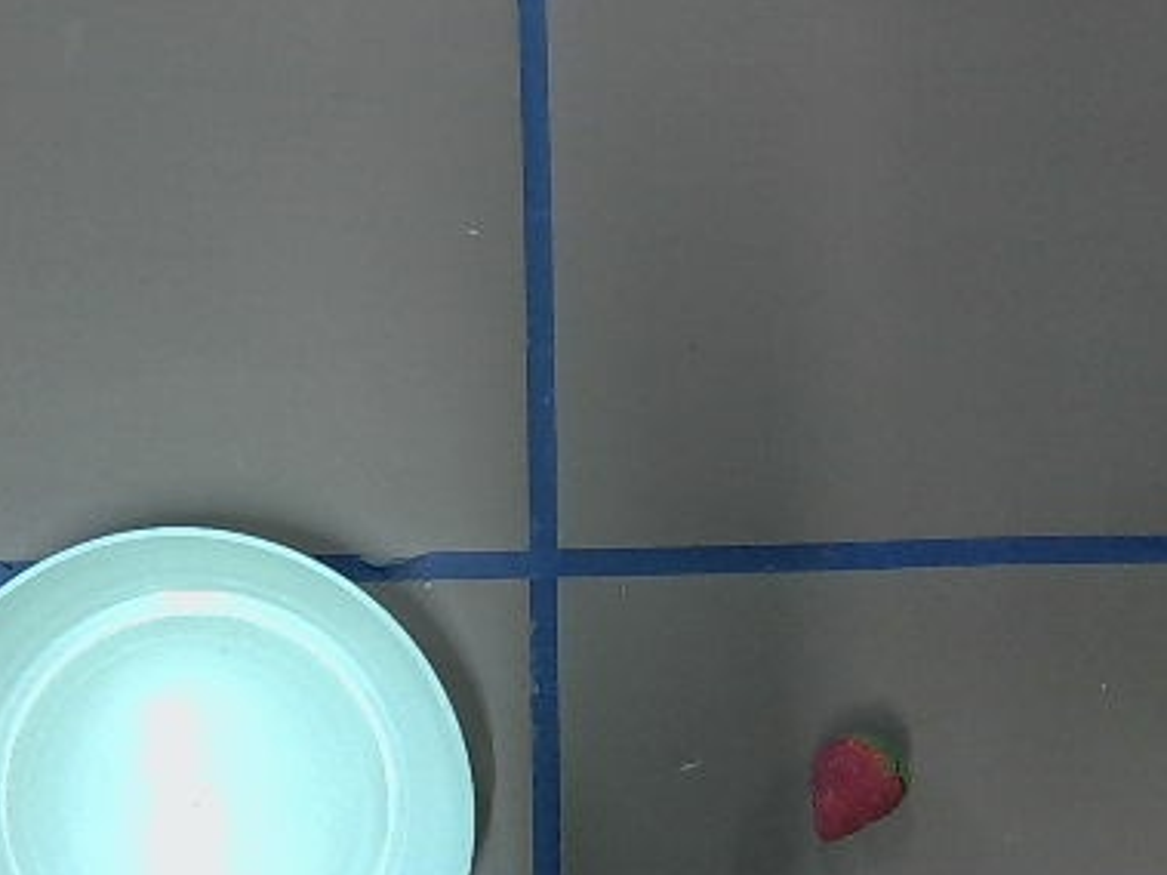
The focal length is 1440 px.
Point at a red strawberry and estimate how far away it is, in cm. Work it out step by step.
Location: (860, 777)
Edges: (815, 801), (897, 760)
Span in the image = √((897 - 815)² + (801 - 760)²) = 92 px
True span ≈ 3.2 cm
Distance = focal length × true span / span in the image = 1440 × 3.2 / 92 = 50.1 cm
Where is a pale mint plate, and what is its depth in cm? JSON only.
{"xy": [183, 722], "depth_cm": 50.5}
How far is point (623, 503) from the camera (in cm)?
50.5
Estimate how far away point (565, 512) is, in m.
0.51
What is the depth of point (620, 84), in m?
0.49
